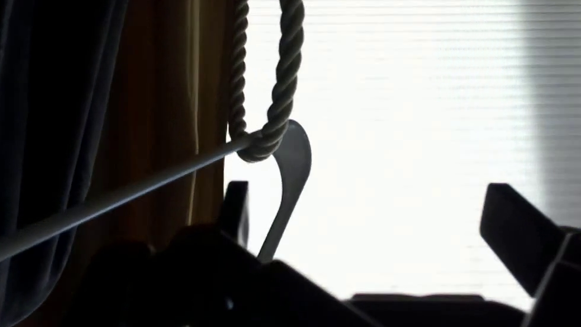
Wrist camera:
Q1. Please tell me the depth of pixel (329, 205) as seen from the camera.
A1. 35.2 inches

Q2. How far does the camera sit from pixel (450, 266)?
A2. 35.0 inches

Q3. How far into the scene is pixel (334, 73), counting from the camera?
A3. 36.3 inches

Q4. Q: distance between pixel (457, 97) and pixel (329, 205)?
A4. 14.0 inches

